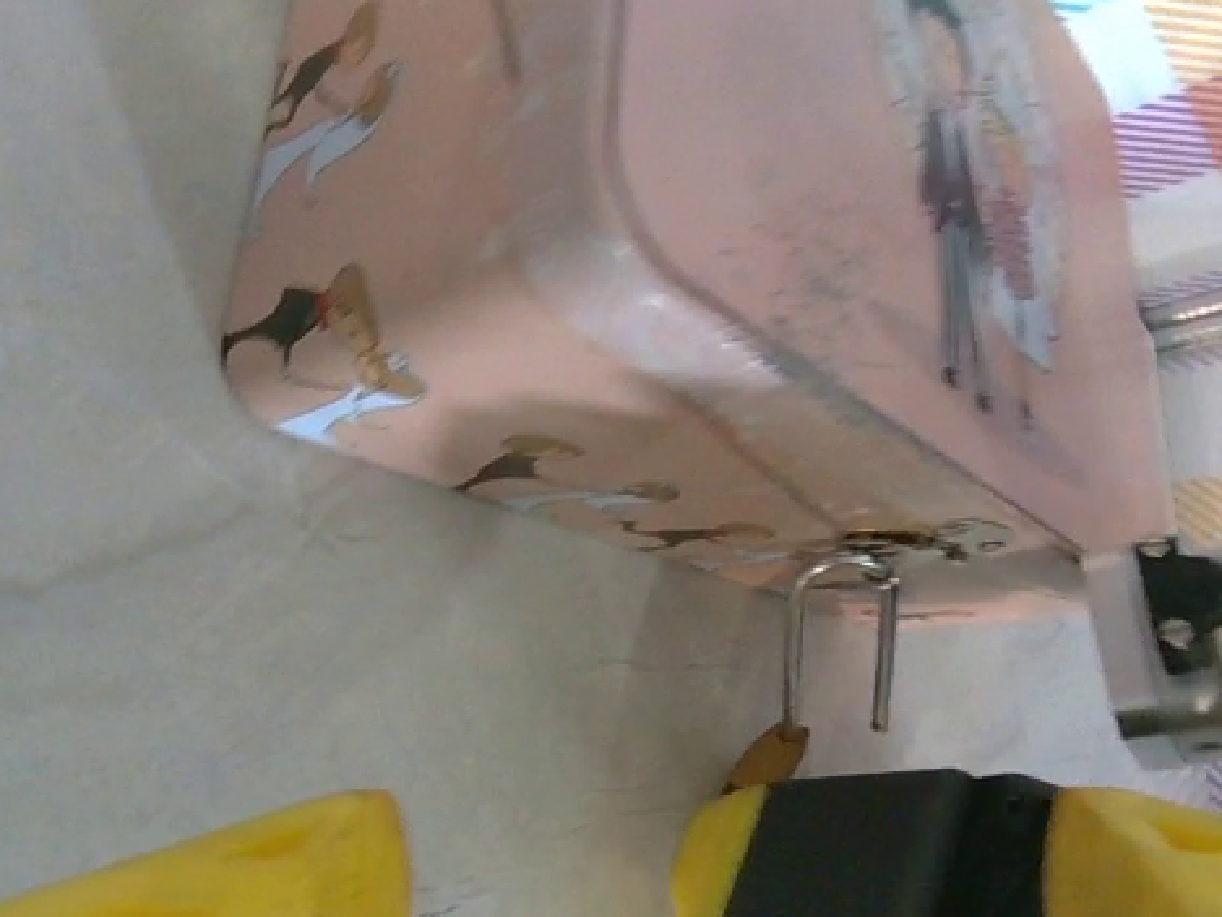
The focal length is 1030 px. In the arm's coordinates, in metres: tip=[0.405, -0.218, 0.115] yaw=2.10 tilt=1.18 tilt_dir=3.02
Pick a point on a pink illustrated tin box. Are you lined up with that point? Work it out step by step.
Pink illustrated tin box: pixel (759, 170)
Where the gripper would land if it went straight down: (162, 850)
Offset right in the picture ≈ 0.019 m
Offset up in the picture ≈ 0.088 m
Picture right, in the arm's axes = (cos(yaw), sin(yaw)) = (cos(2.10), sin(2.10)) = (-0.505, 0.863)
Picture up, in the arm's axes = (-sin(yaw), cos(yaw)) = (-0.863, -0.505)
Move = offset right * picture right + offset up * picture up = 0.019 * (-0.505, 0.863) + 0.088 * (-0.863, -0.505) = (-0.086, -0.028) m
Target = tip + move = (0.405, -0.218) + (-0.086, -0.028) = (0.319, -0.246) m
Length of the move = sqrt((-0.086)^2 + (-0.028)^2) = 0.090 m
Lined up (within 0.02 m)? 0.090 >= 0.02, so no
